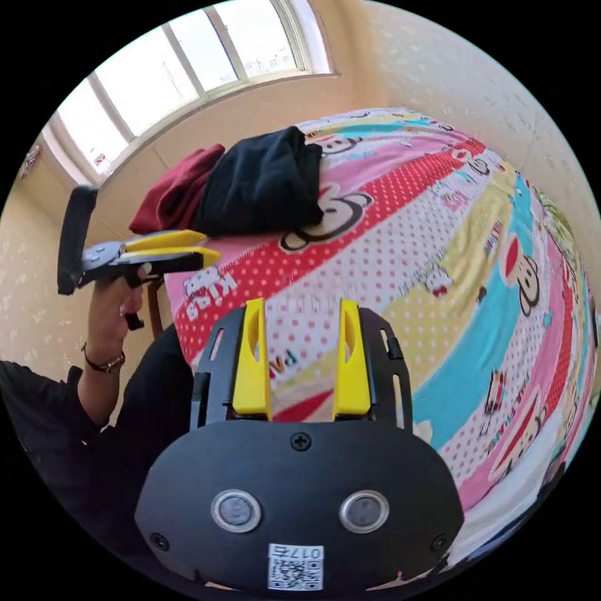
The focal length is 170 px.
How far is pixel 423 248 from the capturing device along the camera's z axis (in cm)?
22.1

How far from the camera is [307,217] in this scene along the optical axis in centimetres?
26.0

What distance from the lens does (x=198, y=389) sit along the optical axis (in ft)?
0.210

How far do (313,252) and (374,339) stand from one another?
0.635 ft

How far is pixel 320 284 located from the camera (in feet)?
0.754

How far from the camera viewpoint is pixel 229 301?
243mm

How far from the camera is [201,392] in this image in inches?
2.50

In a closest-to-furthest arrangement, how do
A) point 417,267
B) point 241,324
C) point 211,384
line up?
point 211,384 → point 241,324 → point 417,267

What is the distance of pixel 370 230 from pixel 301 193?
0.399ft

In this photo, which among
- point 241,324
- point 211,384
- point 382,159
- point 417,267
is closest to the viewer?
point 211,384

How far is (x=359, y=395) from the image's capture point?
0.206ft

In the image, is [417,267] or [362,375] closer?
[362,375]

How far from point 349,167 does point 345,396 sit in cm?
45.1

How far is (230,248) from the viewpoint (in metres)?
0.284

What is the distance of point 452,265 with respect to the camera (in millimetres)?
202

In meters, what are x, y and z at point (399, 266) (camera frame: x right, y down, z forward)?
(0.139, -0.058, 0.220)

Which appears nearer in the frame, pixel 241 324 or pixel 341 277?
pixel 241 324

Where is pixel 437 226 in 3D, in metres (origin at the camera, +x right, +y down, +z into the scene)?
(0.235, -0.138, 0.226)

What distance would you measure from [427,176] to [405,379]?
1.515 feet

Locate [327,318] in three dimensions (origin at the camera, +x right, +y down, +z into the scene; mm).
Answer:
(33, 13, 210)

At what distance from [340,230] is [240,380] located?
261 millimetres

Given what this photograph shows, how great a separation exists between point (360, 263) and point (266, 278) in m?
0.136

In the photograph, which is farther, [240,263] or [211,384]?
[240,263]
